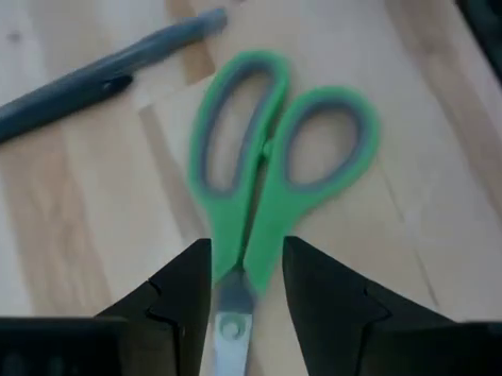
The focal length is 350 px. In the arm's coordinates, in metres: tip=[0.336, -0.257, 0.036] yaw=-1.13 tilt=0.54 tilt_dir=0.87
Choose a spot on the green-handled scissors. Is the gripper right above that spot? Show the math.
Green-handled scissors: at (247, 254)
Where the gripper would land: (261, 252)
Error right in the image ≈ -0.006 m
Error up in the image ≈ -0.001 m
Image right, in the arm's axes = (cos(yaw), sin(yaw)) = (cos(-1.13), sin(-1.13)) = (0.427, -0.904)
Image up, in the arm's axes = (-sin(yaw), cos(yaw)) = (0.904, 0.427)
Move = error right × image right + error up × image up = -0.006 × (0.427, -0.904) + (-0.001) × (0.904, 0.427) = (-0.003, 0.005) m
Goal = tip + move = (0.336, -0.257) + (-0.003, 0.005) = (0.333, -0.252) m
Distance to move = √((-0.003)² + 0.005²) = 0.006 m
Lined up (within 0.02 m)? 0.006 < 0.02, so yes
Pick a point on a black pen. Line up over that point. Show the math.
Black pen: at (57, 100)
Where the gripper would land: (261, 252)
Error right in the image ≈ -0.102 m
Error up in the image ≈ 0.077 m
Image right, in the arm's axes = (cos(yaw), sin(yaw)) = (cos(-1.13), sin(-1.13)) = (0.427, -0.904)
Image up, in the arm's axes = (-sin(yaw), cos(yaw)) = (0.904, 0.427)
Move = error right × image right + error up × image up = -0.102 × (0.427, -0.904) + 0.077 × (0.904, 0.427) = (0.026, 0.125) m
Goal = tip + move = (0.336, -0.257) + (0.026, 0.125) = (0.362, -0.132) m
Distance to move = √(0.026² + 0.125²) = 0.128 m
Lined up before moving (within 0.02 m)? 0.128 ≥ 0.02, so no
